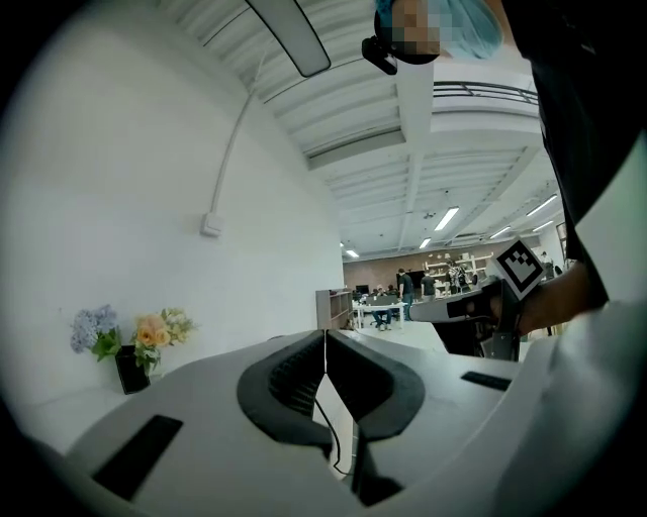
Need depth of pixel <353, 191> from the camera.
In this image, the depth of pixel <353, 191> is roughly 2.491 m.
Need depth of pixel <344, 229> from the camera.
In this image, the depth of pixel <344, 229> is roughly 3.640 m.
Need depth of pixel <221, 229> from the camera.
In this image, the depth of pixel <221, 229> is roughly 0.613 m.
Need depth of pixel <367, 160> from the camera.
In this image, the depth of pixel <367, 160> is roughly 1.820 m.
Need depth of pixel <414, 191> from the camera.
In this image, the depth of pixel <414, 191> is roughly 2.333 m.
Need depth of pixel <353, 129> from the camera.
In this image, the depth of pixel <353, 129> is roughly 1.390 m.
